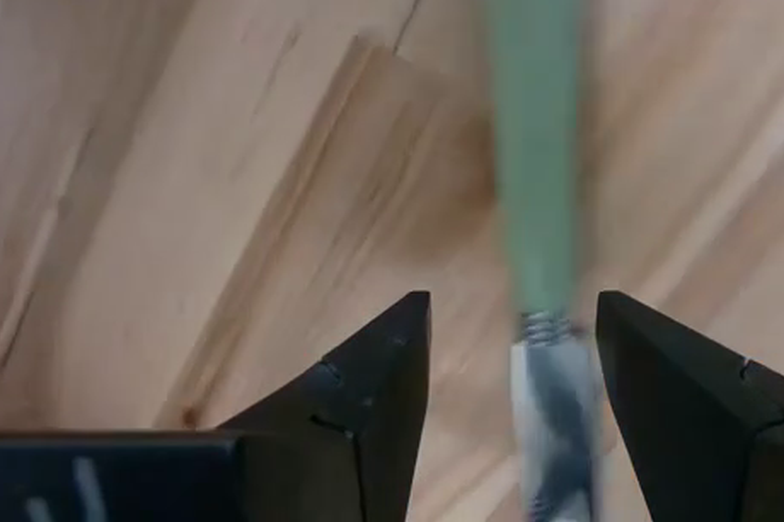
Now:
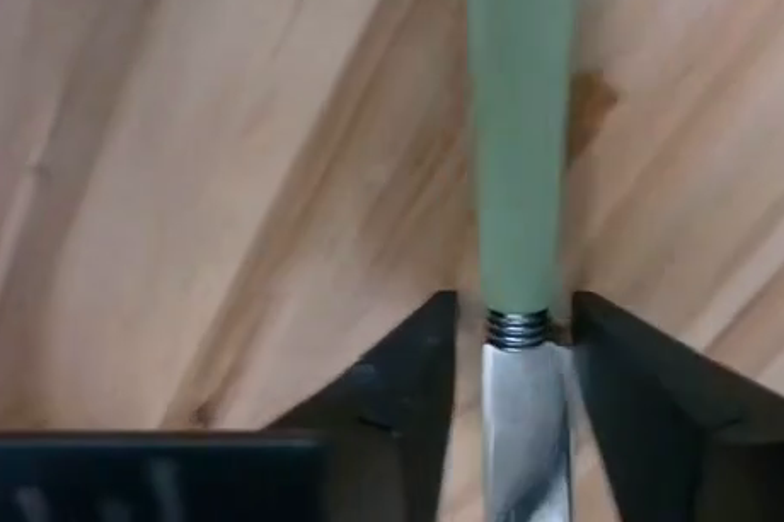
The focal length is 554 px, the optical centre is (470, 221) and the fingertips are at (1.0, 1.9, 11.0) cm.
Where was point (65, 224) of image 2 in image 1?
[80, 250]
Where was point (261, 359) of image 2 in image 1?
[242, 366]
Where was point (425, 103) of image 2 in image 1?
[376, 150]
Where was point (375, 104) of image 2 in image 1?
[336, 151]
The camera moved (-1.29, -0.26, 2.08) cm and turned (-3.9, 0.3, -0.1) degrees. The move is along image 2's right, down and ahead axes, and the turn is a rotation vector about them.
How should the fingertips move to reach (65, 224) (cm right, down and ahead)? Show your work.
Match in image 1: (80, 250)
Lens distortion: small
With the camera's turn undone = (80, 250) rotated by (3.9, -0.3, 0.1) degrees = (76, 212)
Disparity in y = 212 - 224 = -12 px
Pixels from centre = 212 - 221 = -9 px
Depth = (focal length × move down - pixels from centre × move ahead) / disparity = (554 × (-0.26) - (-9) × 2.08) / (-12) = (-144.04 - (-18.72)) / (-12) = -125.32 / (-12) = 10.4 cm
Right of the camera = (x - centre x) × depth / focal length = (65 - 470) × 10.4 / 554 = -7.6 cm
Down from the camera = (y - centre y) × depth / focal length = (224 - 221) × 10.4 / 554 = 0.1 cm
Offset = (right, down, depth) - fingertips = (-7.6, 0.1, 10.4) - (1.0, 1.9, 11.0) = (-8.6, -1.8, -0.6) cm
Is that point where the fingertips would close? no
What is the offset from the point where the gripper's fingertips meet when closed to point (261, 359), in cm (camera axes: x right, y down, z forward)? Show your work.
Match in image 1: (242, 366)
Lens distortion: small
With the camera's turn undone = (242, 366) rotated by (3.9, -0.3, 0.1) degrees = (242, 326)
Disparity in y = 326 - 359 = -33 px
Pixels from centre = 326 - 221 = 105 px
Depth = (focal length × move down - pixels from centre × move ahead) / disparity = (554 × (-0.26) - 105 × 2.08) / (-33) = (-144.04 - 218.4) / (-33) = -362.44 / (-33) = 11.0 cm
Right of the camera = (x - centre x) × depth / focal length = (261 - 470) × 11.0 / 554 = -4.1 cm
Down from the camera = (y - centre y) × depth / focal length = (359 - 221) × 11.0 / 554 = 2.7 cm
Offset = (right, down, depth) - fingertips = (-4.1, 2.7, 11.0) - (1.0, 1.9, 11.0) = (-5.1, 0.8, 0.0) cm
Is that point where the fingertips would close? no
